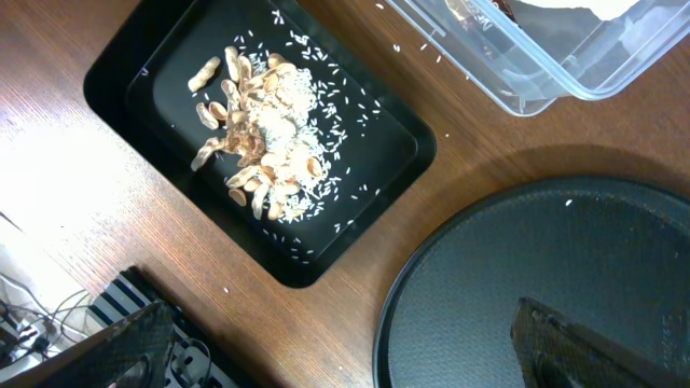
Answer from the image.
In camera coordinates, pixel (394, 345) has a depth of 35.0 cm.
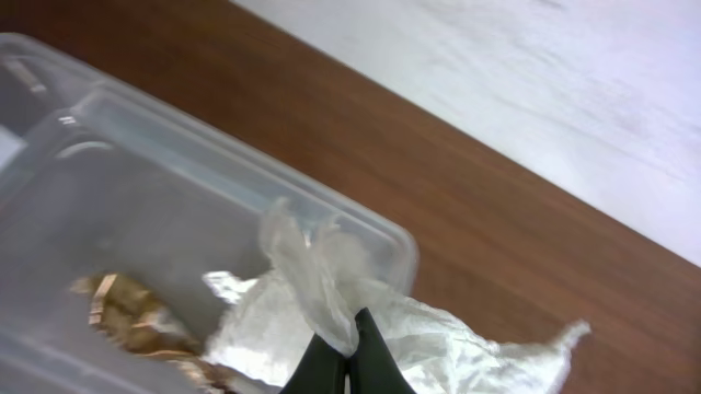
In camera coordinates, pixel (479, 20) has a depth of 29.8 cm.
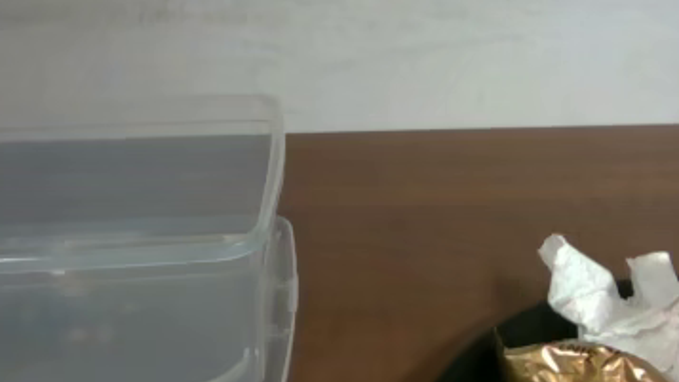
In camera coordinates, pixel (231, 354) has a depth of 31.0 cm.
